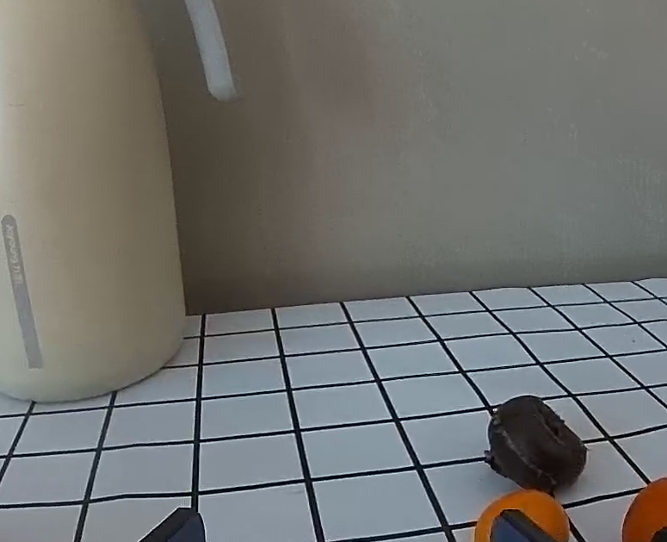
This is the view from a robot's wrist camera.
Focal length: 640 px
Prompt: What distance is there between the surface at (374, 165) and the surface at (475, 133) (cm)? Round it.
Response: Estimated: 8 cm.

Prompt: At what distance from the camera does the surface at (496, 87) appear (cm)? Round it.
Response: 45 cm from the camera.

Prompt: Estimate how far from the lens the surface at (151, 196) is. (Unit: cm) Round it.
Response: Looks like 33 cm.

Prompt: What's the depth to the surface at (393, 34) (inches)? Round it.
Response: Roughly 17 in from the viewpoint.

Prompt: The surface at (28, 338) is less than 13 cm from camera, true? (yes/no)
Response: no

